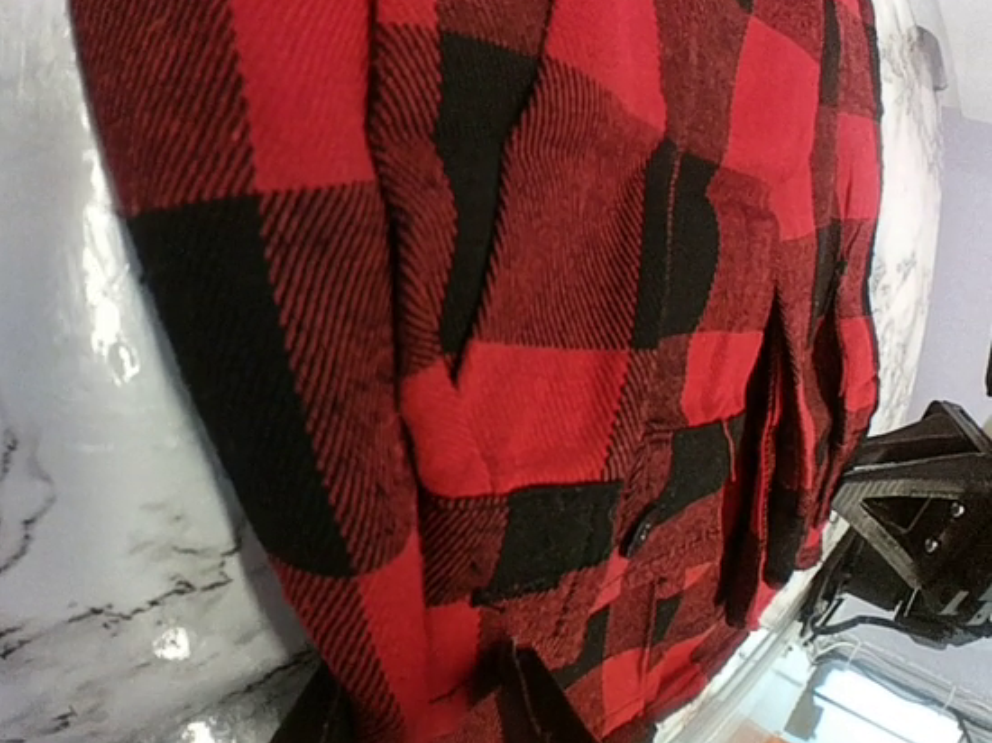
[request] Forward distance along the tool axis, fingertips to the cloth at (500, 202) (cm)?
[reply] It's 1.4 centimeters.
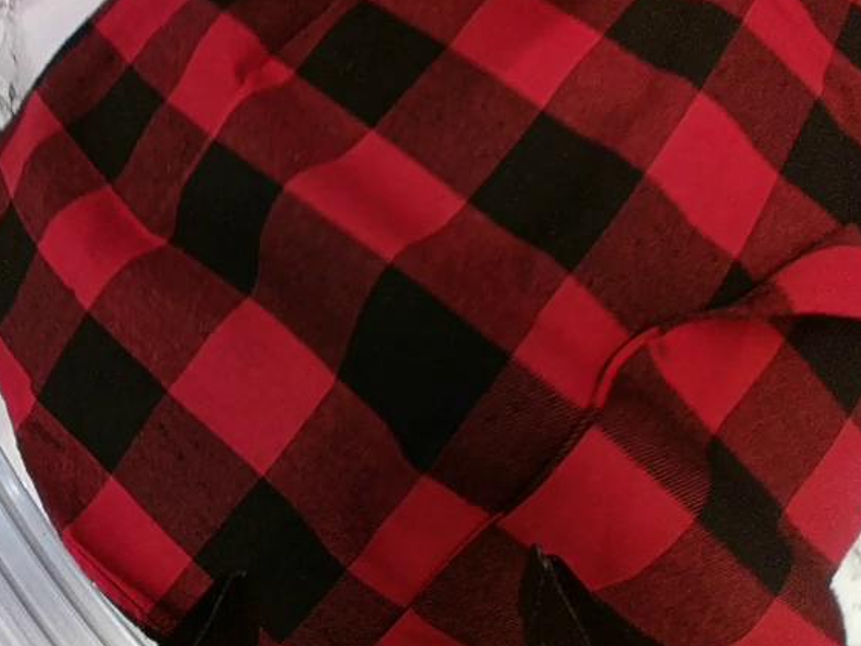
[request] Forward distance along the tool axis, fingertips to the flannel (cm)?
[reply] It's 8.1 centimeters.
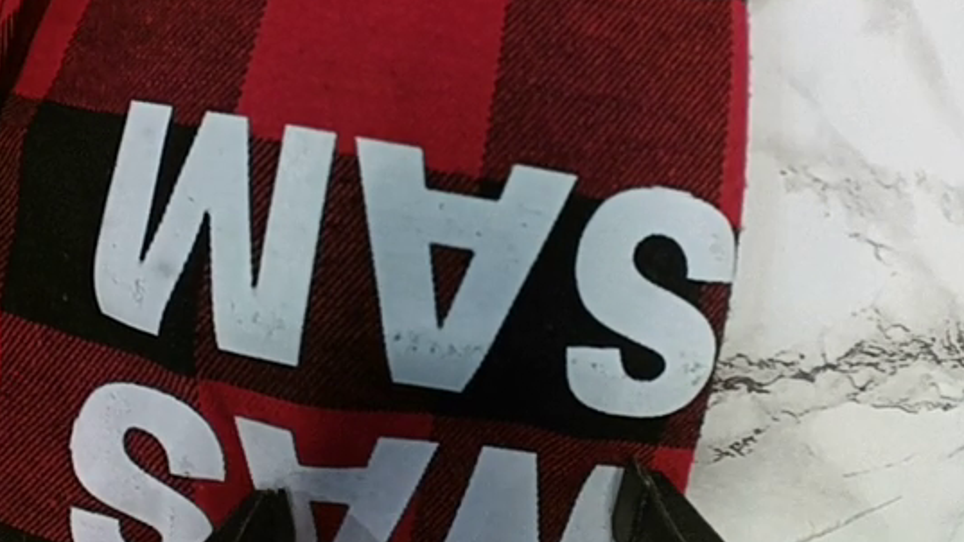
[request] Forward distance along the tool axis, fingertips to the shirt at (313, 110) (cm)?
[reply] It's 3.2 centimeters.
